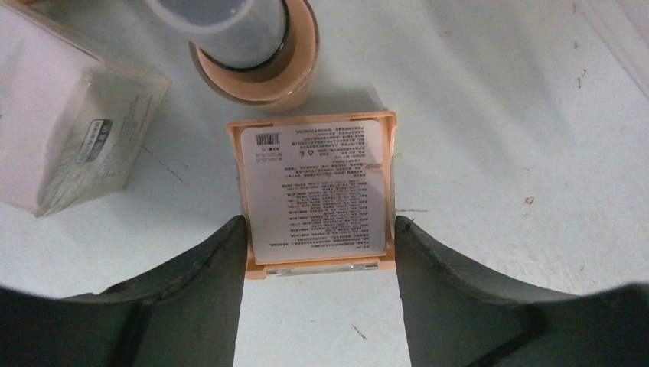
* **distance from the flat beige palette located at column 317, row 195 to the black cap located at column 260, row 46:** 3 inches
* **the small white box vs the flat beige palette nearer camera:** The small white box
